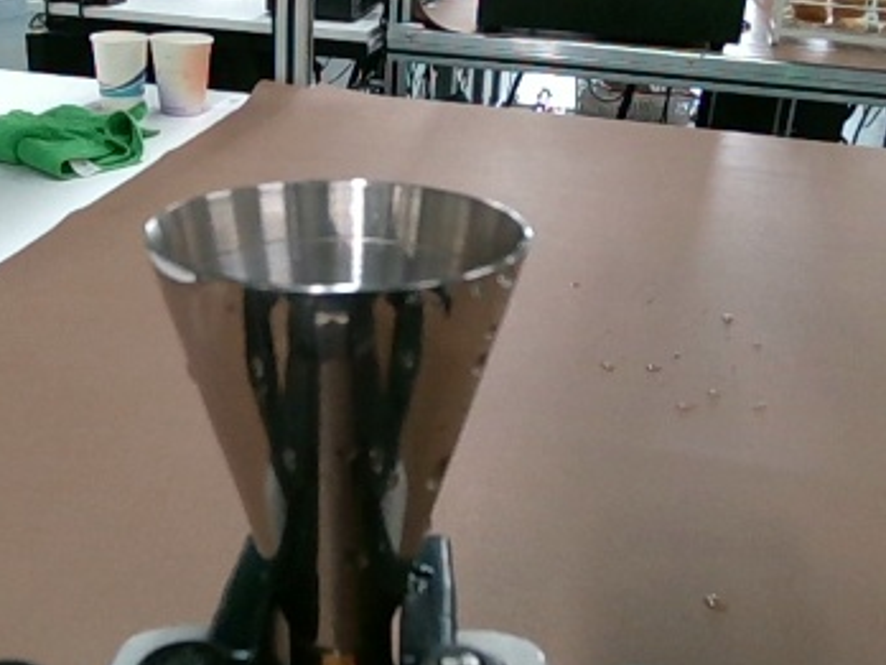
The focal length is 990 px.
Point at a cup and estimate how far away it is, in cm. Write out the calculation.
Pixel: (176, 52)
Endpoints: (182, 34), (182, 113)
Size in pixels = 113 - 34 = 79 px
Actual size ~ 9.0 cm
Distance from the camera = focal length * actual size / size in pixels = 990 * 9.0 / 79 = 112.8 cm
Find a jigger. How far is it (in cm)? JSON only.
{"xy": [334, 307], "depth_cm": 10.6}
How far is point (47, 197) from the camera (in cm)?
86.4
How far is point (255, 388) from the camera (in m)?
0.112
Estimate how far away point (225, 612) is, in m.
0.136
